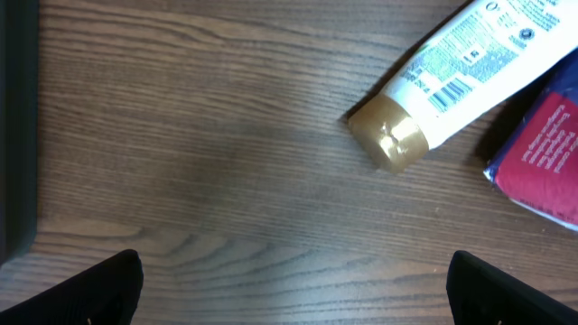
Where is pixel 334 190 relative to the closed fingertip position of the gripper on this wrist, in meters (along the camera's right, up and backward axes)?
(0.035, 0.013, -0.129)

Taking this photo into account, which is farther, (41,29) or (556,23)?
(41,29)

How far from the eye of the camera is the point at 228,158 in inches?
8.76

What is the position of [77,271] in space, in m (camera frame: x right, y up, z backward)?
(-0.177, -0.090, -0.242)

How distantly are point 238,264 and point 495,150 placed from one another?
0.706ft

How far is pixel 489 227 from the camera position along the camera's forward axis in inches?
8.88

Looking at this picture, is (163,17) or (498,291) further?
(163,17)

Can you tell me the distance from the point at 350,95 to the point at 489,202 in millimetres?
135

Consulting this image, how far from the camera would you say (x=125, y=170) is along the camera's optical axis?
0.226 meters

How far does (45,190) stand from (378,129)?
25.6cm

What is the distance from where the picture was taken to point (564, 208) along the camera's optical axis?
164 millimetres

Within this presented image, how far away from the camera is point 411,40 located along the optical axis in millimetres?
205

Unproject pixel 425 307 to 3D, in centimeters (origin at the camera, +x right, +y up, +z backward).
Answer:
(11.1, -11.8, -23.8)

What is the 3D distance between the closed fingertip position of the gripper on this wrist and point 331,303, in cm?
16.9

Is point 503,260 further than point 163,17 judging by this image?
Yes

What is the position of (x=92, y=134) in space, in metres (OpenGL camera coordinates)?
(-0.151, 0.022, -0.223)

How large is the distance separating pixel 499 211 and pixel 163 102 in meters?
0.268

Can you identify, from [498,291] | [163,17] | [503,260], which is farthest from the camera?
[503,260]

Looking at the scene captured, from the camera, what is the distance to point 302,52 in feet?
0.685

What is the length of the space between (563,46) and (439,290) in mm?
186

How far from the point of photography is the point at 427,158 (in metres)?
0.218

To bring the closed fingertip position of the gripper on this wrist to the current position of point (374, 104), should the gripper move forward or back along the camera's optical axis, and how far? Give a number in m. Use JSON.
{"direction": "forward", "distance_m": 0.084}

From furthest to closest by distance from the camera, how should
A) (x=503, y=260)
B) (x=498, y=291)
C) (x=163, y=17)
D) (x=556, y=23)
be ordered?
(x=503, y=260) → (x=163, y=17) → (x=556, y=23) → (x=498, y=291)

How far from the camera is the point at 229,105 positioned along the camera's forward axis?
21.6 cm

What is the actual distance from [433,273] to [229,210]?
16.9cm

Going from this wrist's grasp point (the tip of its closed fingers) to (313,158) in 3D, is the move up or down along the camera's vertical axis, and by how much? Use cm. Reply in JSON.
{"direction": "up", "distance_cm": 3.8}

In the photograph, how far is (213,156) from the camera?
223 mm
